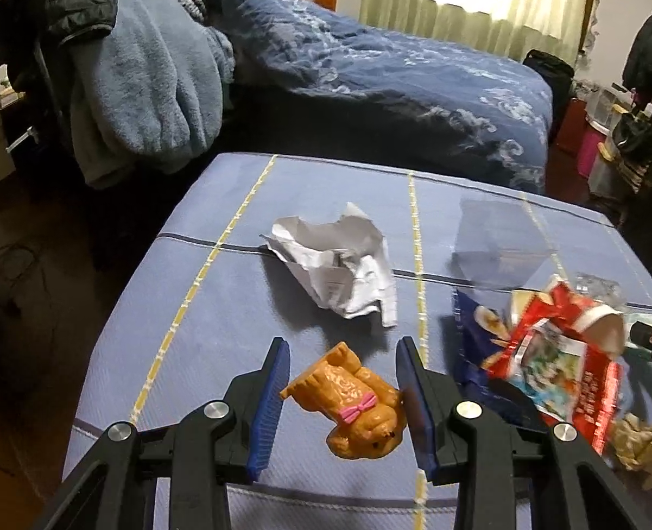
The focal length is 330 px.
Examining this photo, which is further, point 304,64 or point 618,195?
point 618,195

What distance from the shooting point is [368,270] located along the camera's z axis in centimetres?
21.6

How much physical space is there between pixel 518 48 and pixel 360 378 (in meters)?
3.155

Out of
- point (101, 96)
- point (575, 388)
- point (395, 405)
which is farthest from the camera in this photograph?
point (101, 96)

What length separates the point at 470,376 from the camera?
0.557 ft

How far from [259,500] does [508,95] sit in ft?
2.328

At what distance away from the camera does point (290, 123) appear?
60.7 cm

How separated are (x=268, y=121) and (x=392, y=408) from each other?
2.154 ft

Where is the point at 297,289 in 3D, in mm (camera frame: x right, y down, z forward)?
(-20, 17, 230)

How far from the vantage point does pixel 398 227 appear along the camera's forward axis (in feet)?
0.961

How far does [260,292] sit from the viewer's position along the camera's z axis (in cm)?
22.4

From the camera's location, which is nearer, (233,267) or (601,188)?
(233,267)

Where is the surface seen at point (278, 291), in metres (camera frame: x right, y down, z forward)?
(-0.033, 0.018, 0.227)

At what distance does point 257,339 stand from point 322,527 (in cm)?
11.6

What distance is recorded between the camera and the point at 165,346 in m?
0.185

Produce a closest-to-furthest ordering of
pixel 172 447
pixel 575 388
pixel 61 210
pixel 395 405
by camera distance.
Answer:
pixel 172 447
pixel 395 405
pixel 575 388
pixel 61 210

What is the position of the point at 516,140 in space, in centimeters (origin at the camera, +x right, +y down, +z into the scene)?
(30.1, -19.8, 44.0)

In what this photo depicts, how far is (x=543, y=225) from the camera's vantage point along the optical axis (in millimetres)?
329

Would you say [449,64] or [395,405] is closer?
[395,405]

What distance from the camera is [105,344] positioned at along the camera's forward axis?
0.584 feet

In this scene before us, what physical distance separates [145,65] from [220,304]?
1.398 feet

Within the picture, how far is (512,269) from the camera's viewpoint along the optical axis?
8.94 inches

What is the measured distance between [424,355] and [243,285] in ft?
0.426
